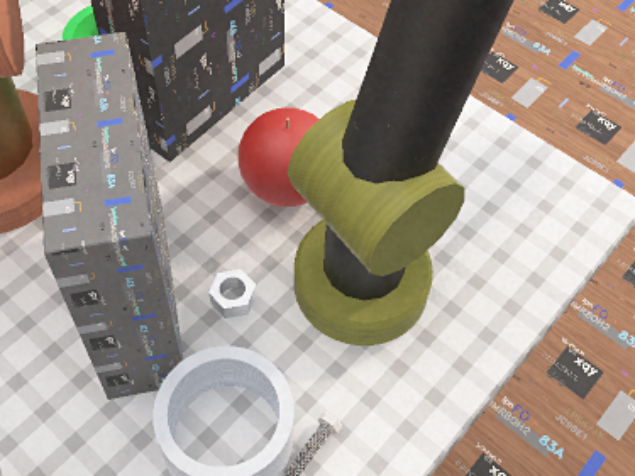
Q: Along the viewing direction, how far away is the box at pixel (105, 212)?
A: Estimated at 47.2 cm.
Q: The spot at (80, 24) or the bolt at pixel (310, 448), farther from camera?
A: The spot at (80, 24) lies farther out.
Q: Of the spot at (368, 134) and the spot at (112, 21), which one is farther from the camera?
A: Probably the spot at (112, 21).
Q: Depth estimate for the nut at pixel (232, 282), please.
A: It's 67.6 cm away.
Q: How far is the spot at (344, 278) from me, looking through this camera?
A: Around 62.5 cm.
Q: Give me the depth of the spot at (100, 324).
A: 53.4 cm or so.
